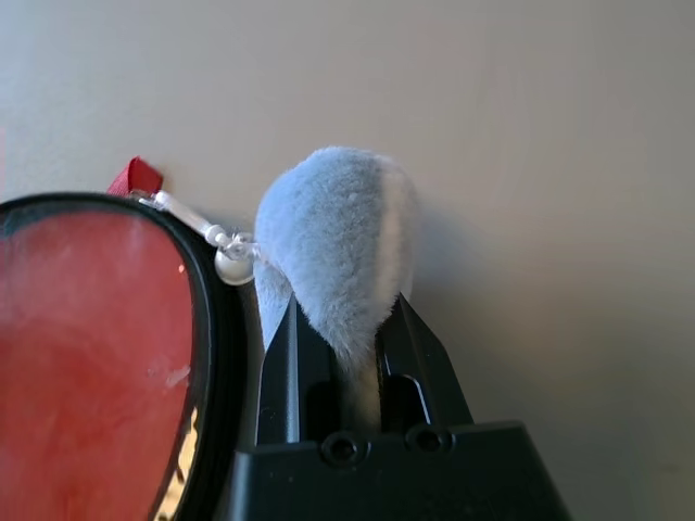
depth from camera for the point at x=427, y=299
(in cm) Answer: 18.6 cm
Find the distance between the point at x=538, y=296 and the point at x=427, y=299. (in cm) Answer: 4.5 cm
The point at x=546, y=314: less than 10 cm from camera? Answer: nope
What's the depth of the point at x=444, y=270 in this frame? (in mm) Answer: 188 mm
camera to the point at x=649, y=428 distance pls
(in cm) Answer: 15.6 cm
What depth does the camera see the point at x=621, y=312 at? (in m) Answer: 0.169 m
